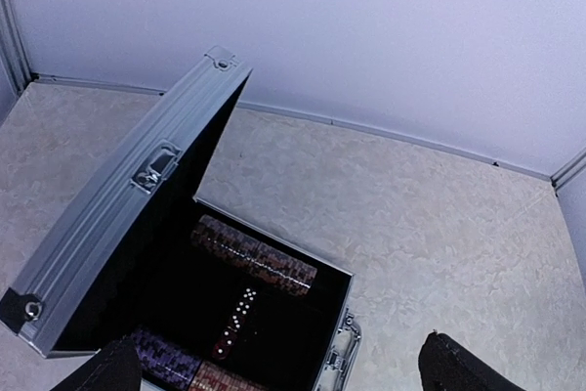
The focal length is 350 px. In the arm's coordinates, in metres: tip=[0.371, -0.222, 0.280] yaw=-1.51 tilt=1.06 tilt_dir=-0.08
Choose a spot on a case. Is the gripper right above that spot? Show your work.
Case: pixel (92, 291)
Where the gripper would land: (217, 382)
Offset right in the picture ≈ -0.073 m
Offset up in the picture ≈ 0.029 m
Picture right, in the arm's axes = (cos(yaw), sin(yaw)) = (cos(-1.51), sin(-1.51)) = (0.061, -0.998)
Picture up, in the arm's axes = (-sin(yaw), cos(yaw)) = (0.998, 0.061)
Move = offset right × picture right + offset up × picture up = -0.073 × (0.061, -0.998) + 0.029 × (0.998, 0.061) = (0.024, 0.075) m
Goal = tip + move = (0.371, -0.222) + (0.024, 0.075) = (0.395, -0.147) m
Length of the move = √(0.024² + 0.075²) = 0.079 m
Lined up (within 0.02 m)? 0.079 ≥ 0.02, so no
